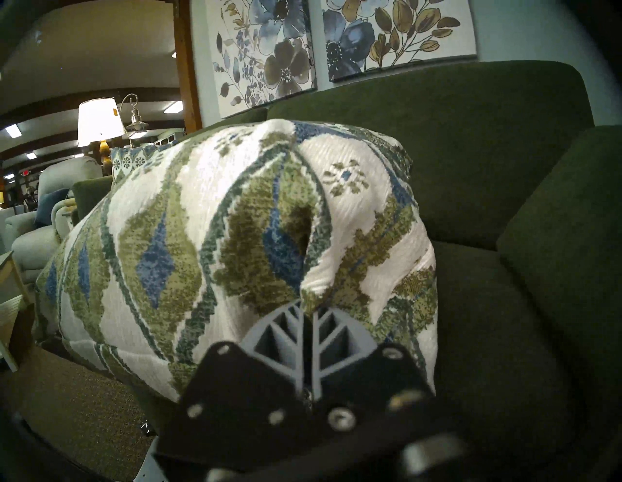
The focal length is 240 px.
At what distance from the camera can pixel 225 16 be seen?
3.970 ft

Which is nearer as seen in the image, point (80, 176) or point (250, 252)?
point (250, 252)

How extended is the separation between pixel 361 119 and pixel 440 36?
1.686ft

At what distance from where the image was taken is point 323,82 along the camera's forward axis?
104.6 centimetres

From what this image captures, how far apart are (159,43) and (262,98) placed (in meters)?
2.619

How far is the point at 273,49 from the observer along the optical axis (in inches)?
43.93

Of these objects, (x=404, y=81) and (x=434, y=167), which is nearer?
(x=434, y=167)

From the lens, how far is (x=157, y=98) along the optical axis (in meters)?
4.083

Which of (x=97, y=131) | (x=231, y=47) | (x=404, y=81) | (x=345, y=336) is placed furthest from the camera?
(x=97, y=131)

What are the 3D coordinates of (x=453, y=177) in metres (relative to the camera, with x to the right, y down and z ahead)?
(0.322, -0.136, 0.490)

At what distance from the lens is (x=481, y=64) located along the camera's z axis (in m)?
0.450

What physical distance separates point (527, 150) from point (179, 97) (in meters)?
5.739

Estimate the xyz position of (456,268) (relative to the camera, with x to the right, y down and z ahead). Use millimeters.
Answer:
(259, 51, 387)

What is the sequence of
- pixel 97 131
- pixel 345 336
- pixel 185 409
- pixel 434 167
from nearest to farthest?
pixel 185 409 < pixel 345 336 < pixel 434 167 < pixel 97 131

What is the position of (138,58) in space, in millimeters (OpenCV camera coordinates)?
(-2354, -2520, 2652)

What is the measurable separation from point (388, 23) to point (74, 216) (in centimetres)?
185.6

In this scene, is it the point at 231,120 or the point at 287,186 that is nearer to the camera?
the point at 287,186

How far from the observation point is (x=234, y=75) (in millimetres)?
1342

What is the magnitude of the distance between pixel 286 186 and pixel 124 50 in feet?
13.014

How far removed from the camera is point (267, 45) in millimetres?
1122

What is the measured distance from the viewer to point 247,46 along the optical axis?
47.34 inches

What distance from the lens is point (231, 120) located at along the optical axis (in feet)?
3.337

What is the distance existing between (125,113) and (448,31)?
227.33 inches
